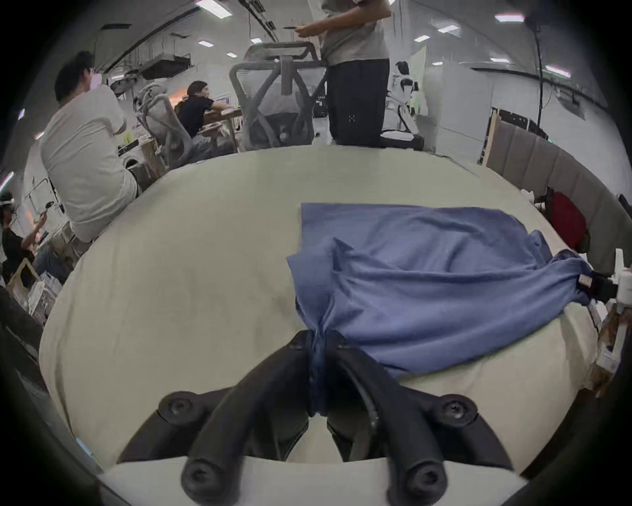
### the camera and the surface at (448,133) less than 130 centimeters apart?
no

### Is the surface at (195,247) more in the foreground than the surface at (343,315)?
no

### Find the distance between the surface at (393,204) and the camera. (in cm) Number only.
37.9

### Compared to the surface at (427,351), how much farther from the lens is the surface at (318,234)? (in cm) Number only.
14.8

